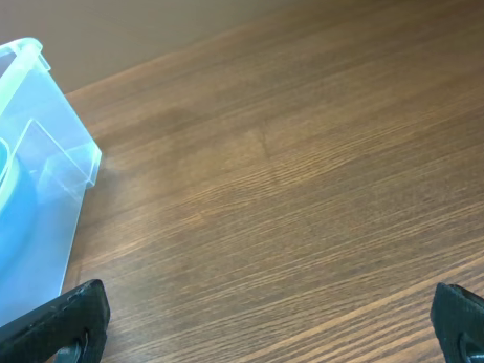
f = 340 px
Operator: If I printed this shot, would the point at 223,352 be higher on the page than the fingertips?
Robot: No
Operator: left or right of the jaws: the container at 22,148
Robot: Left
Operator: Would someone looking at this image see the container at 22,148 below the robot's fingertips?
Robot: No
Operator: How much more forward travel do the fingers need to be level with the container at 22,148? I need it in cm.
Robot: 18.5 cm
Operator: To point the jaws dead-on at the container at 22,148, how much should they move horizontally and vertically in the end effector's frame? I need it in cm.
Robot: Left: 21.0 cm, then down: 2.5 cm
